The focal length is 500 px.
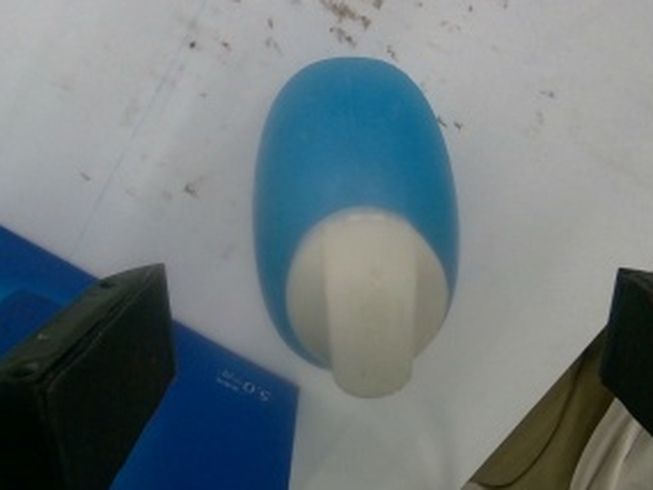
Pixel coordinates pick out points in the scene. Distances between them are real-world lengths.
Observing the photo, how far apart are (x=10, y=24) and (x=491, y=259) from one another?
0.29 meters

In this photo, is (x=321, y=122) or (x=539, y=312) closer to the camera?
(x=321, y=122)

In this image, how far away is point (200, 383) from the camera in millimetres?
267

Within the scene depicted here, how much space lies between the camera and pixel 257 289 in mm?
302

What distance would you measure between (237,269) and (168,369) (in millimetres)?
201

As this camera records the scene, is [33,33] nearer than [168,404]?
No

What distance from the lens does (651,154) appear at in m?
0.28

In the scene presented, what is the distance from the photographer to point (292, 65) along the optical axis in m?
0.27

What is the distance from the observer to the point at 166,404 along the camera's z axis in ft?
0.79

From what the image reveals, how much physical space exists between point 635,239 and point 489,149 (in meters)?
0.11

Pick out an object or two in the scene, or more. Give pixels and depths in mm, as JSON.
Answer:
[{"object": "cap", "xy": [367, 294], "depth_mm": 92}, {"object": "bottle", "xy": [356, 195], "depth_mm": 109}]

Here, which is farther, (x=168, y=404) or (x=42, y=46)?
(x=42, y=46)

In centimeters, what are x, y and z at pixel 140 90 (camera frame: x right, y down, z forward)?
(-10.0, -8.3, 27.1)

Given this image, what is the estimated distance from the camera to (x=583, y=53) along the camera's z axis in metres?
0.27

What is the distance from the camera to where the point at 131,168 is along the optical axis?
0.925 ft

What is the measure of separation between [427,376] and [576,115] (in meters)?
0.18

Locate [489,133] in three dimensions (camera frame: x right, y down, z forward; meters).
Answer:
(0.091, -0.062, 0.278)

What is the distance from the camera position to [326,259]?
9.6cm
